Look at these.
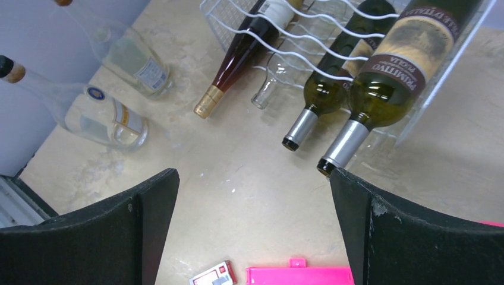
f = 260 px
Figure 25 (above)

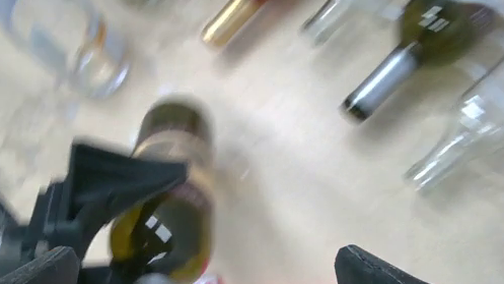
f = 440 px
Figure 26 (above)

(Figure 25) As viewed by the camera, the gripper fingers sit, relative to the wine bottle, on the left.
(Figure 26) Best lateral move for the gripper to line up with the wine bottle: left.
